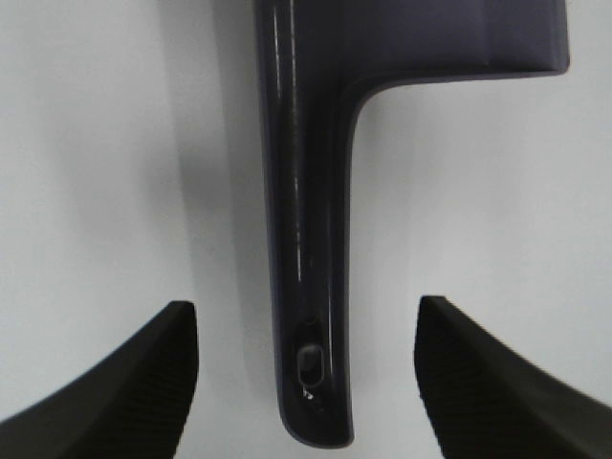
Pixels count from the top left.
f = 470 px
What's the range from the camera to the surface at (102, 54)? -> Roughly 0.169 m
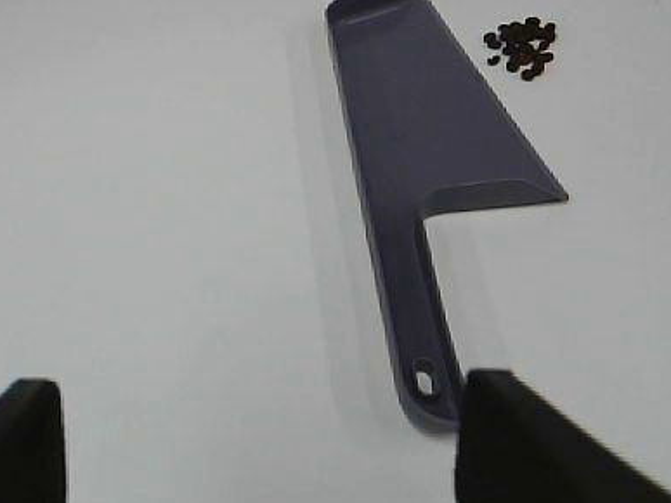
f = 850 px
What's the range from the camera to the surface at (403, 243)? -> Roughly 0.467 m
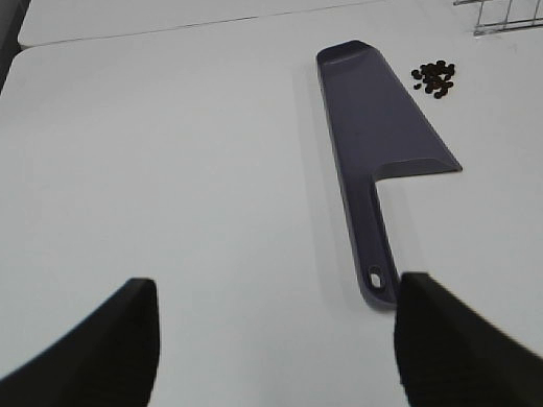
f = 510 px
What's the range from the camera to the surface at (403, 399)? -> Roughly 0.347 m
